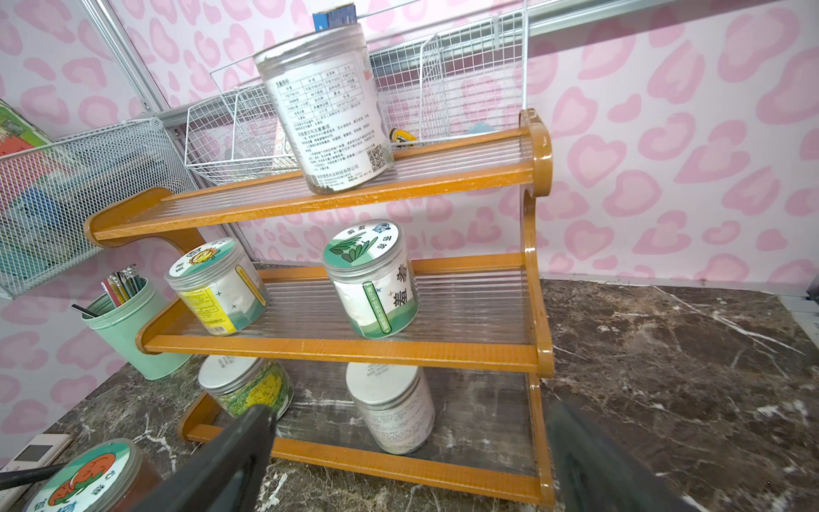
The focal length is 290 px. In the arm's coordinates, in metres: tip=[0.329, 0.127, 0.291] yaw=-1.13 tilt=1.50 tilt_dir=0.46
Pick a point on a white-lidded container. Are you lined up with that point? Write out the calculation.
White-lidded container: pixel (314, 70)
Where the gripper would land, going straight down: below the image
Gap right in the image ≈ -0.042 m
Gap up in the image ≈ 0.171 m
Image right, in the arm's axes = (cos(yaw), sin(yaw)) = (cos(-1.13), sin(-1.13)) = (0.427, -0.904)
Image up, in the arm's axes = (-sin(yaw), cos(yaw)) = (0.904, 0.427)
Move = gap right × image right + gap up × image up = -0.042 × (0.427, -0.904) + 0.171 × (0.904, 0.427) = (0.137, 0.111) m
New position = tip + move = (0.329, 0.127) + (0.137, 0.111) = (0.466, 0.238) m
Distance to move = √(0.137² + 0.111²) = 0.176 m
Lined up (within 0.02 m)? 0.176 ≥ 0.02, so no
